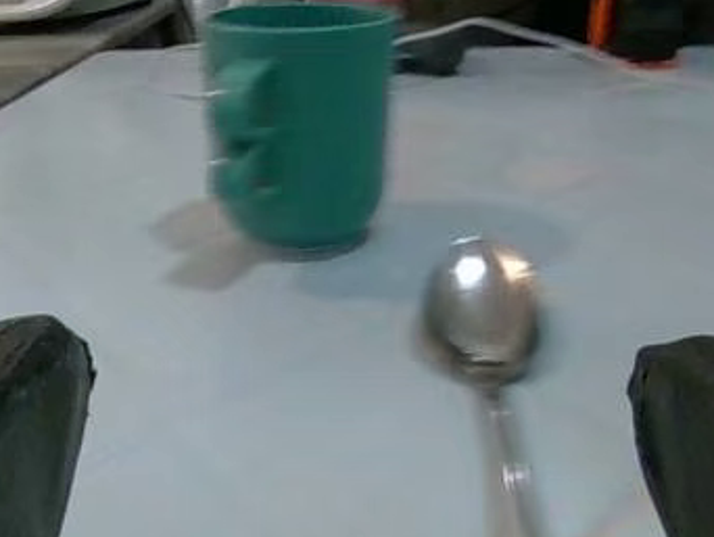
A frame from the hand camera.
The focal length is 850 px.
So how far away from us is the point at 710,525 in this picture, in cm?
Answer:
Depth: 8.7 cm.
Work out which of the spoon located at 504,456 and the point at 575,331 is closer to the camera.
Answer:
Closer: the spoon located at 504,456
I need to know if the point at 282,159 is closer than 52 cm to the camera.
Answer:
yes
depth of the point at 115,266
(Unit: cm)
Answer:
Roughly 34.3 cm.
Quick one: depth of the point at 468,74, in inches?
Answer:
About 27.4 in from the camera.
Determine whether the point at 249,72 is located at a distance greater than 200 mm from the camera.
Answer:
yes
